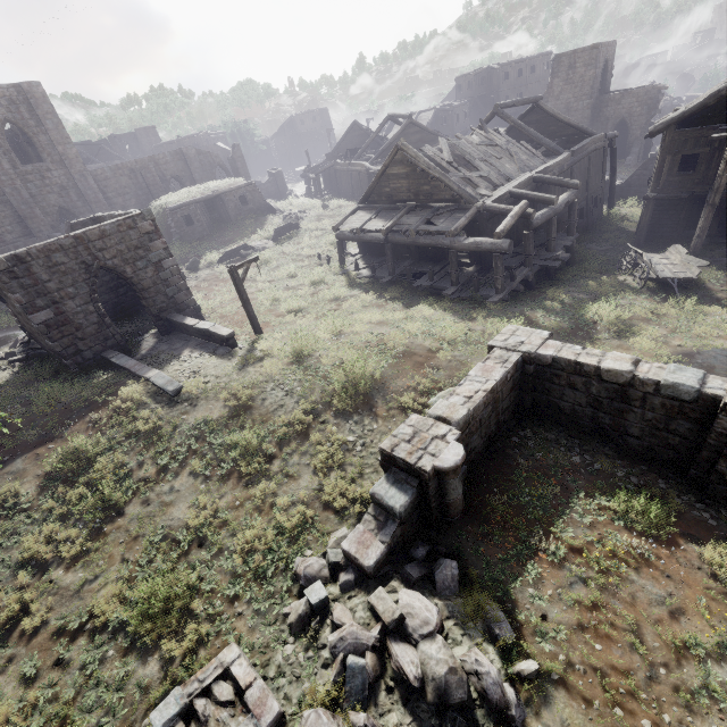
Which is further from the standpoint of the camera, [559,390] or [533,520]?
[559,390]

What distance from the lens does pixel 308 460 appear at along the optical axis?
1017 cm

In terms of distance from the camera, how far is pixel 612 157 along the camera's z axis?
2591cm

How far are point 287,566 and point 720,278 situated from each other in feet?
71.3

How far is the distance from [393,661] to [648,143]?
5488cm

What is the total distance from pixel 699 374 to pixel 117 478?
14.5m

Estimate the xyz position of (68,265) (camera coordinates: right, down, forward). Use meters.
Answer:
(-11.49, -3.83, 14.17)

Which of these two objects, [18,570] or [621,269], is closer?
[18,570]

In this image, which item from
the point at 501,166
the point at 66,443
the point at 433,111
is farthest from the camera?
the point at 433,111

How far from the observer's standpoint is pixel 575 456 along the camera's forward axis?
9391 mm

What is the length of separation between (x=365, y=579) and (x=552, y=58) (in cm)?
5665

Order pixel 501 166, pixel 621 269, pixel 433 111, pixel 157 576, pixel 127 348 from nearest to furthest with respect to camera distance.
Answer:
pixel 157 576 < pixel 127 348 < pixel 621 269 < pixel 501 166 < pixel 433 111

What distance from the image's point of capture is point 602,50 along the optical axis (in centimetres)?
3681

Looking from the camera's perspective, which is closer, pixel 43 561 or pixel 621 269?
pixel 43 561

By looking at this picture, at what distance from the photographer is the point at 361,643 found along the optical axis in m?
5.90

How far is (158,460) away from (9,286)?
9.15 meters

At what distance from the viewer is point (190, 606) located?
23.3 ft

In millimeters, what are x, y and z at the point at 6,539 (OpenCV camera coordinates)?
(-8707, 4277, 8859)

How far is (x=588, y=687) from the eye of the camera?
18.4ft

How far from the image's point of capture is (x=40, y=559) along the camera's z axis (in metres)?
8.16

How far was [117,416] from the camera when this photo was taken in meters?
11.7

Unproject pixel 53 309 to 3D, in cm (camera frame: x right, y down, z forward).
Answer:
(-1200, -209, 1409)

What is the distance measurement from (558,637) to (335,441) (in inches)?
253
